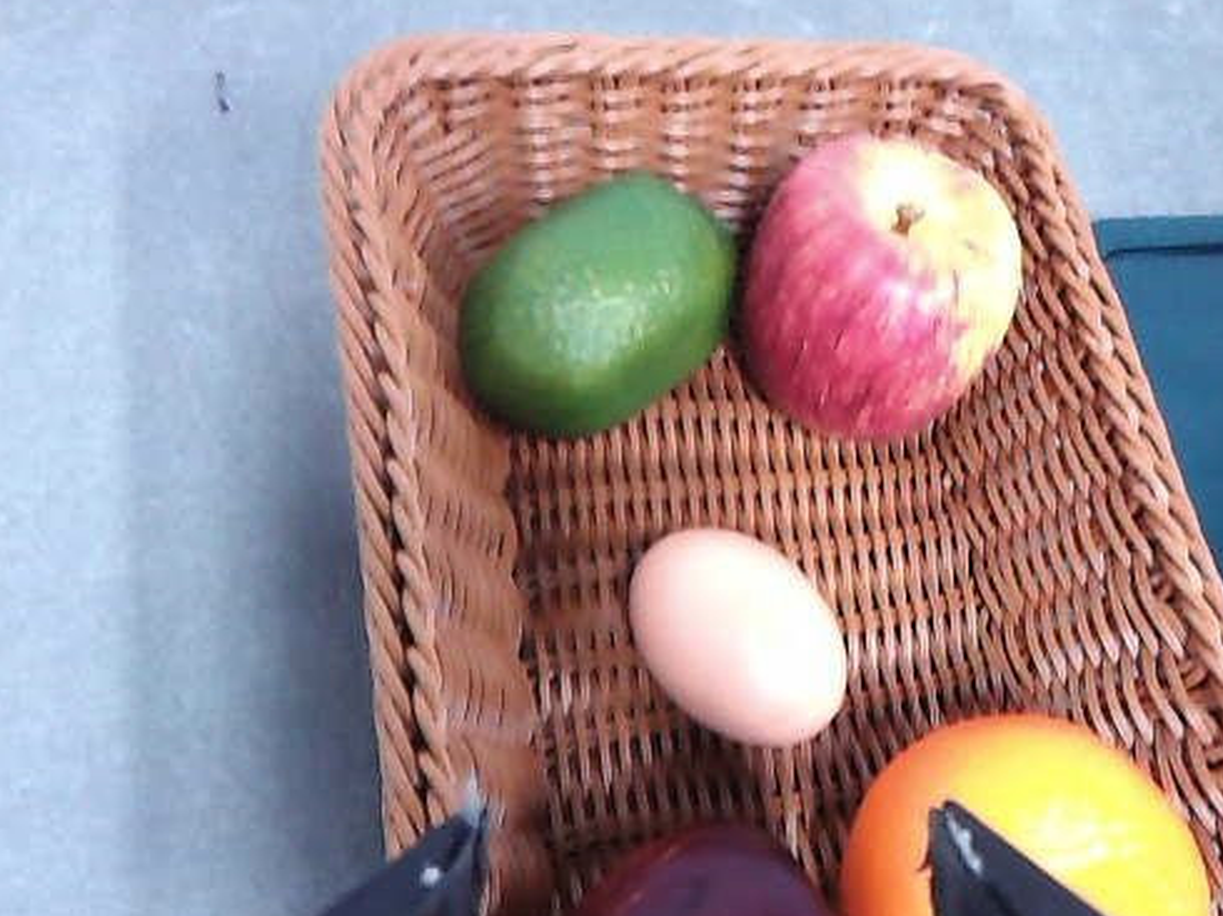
**Question:** How long is the green fruit please?
(A) 4.0 cm (B) 7.6 cm (C) 2.1 cm
**Answer:** (B)

**Question:** how wide the green fruit is?
(A) 2.6 cm (B) 5.1 cm (C) 0.7 cm (D) 1.4 cm
**Answer:** (B)

**Question:** What depth does the camera see the egg at?
(A) 26.2 cm (B) 12.0 cm
**Answer:** (A)

**Question:** Check whether the width of the egg is under 3.1 cm.
(A) No (B) Yes
**Answer:** (A)

**Question:** Give an estimate of the distance between the brown woven wicker basket seen at column 1007, row 557 and the egg seen at column 735, row 632.
(A) 9.7 cm (B) 6.2 cm
**Answer:** (A)

